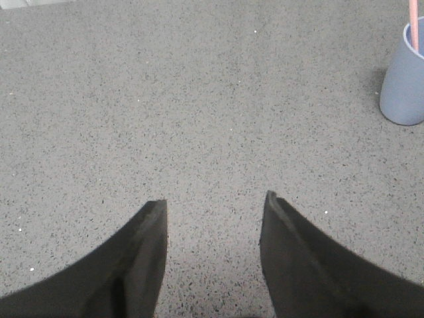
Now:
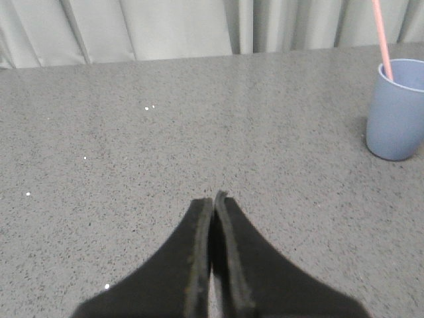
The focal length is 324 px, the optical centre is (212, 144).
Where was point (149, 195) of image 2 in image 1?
[156, 169]
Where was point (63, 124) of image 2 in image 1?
[63, 84]
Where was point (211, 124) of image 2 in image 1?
[216, 81]
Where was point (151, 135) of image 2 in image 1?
[154, 97]
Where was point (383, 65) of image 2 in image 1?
[409, 26]
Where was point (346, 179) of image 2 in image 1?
[354, 148]
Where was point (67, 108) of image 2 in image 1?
[64, 63]
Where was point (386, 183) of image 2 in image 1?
[394, 152]
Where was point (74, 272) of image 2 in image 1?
hidden
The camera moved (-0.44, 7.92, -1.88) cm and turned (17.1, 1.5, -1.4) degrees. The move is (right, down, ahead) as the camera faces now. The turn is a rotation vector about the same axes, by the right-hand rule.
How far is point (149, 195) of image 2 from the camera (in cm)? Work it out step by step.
Match in image 1: (156, 169)
Lens distortion: small
With the camera's turn undone = (156, 169) rotated by (-17.1, -1.5, 1.4) degrees = (141, 270)
Parallax in y = 270 - 195 = 75 px
Pixels from centre = 270 - 144 = 126 px
Depth = (focal length * move down - pixels from centre * move ahead) / parallax = (324 * 7.92 - 126 * (-1.88)) / 75 = (2566.08 - (-236.88)) / 75 = 2802.96 / 75 = 37.4 cm
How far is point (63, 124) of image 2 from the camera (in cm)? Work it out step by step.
Match in image 1: (63, 84)
Lens distortion: small
With the camera's turn undone = (63, 84) rotated by (-17.1, -1.5, 1.4) degrees = (55, 178)
Parallax in y = 178 - 124 = 54 px
Pixels from centre = 178 - 144 = 34 px
Depth = (focal length * move down - pixels from centre * move ahead) / parallax = (324 * 7.92 - 34 * (-1.88)) / 54 = (2566.08 - (-63.92)) / 54 = 2630 / 54 = 48.7 cm
